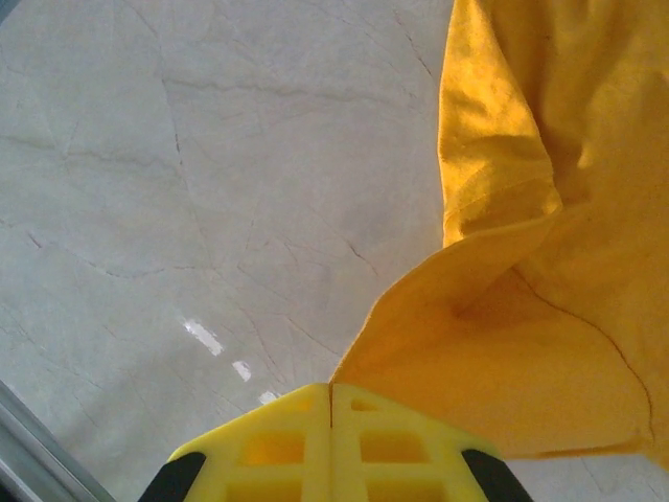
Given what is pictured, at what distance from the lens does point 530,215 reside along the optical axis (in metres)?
0.205

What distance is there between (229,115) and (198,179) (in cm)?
3.9

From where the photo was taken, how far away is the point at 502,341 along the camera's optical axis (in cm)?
20.8

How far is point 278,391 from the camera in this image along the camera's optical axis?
0.769 ft

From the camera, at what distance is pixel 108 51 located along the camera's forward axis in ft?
0.754

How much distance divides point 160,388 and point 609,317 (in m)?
0.251

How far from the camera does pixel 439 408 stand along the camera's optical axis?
18.5 centimetres

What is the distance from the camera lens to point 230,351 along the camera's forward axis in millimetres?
235

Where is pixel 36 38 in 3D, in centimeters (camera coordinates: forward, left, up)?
(23.3, 16.8, 12.3)

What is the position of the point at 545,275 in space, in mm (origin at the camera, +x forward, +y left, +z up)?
(212, -112, -12)

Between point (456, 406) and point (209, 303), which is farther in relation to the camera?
point (209, 303)

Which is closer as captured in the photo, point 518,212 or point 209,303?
point 518,212

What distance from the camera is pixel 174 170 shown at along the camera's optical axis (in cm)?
23.1

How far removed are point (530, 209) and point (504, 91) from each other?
0.194 ft

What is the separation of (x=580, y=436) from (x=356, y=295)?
0.439ft

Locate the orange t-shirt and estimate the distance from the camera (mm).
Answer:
(523, 315), 215 mm

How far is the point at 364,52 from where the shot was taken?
0.217m

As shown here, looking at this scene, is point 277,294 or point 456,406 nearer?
point 456,406
